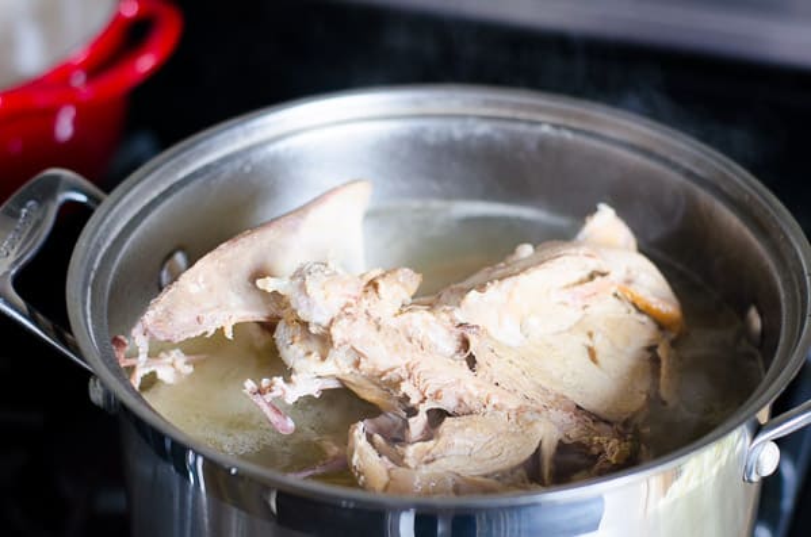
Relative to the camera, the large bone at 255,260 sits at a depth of 59 cm.
